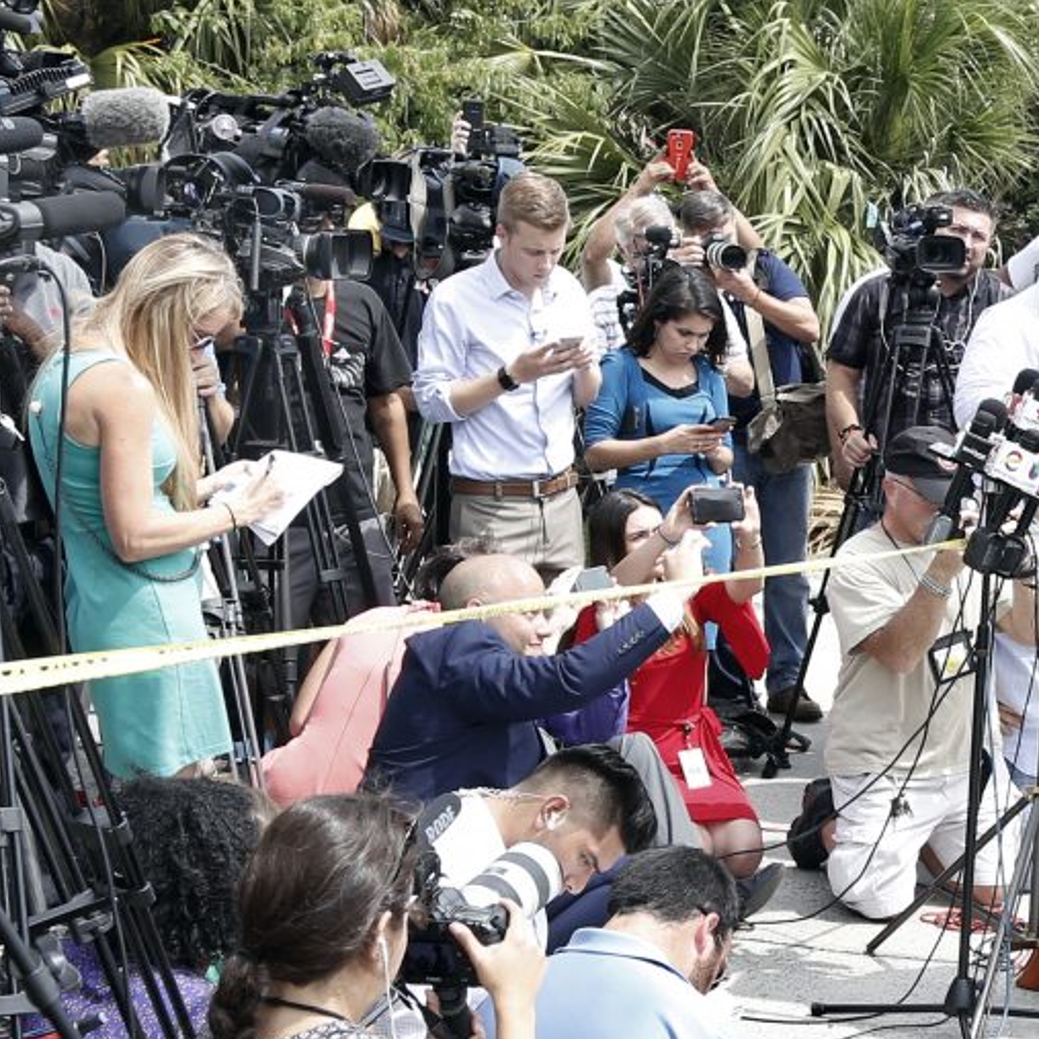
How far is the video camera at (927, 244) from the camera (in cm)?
686.7
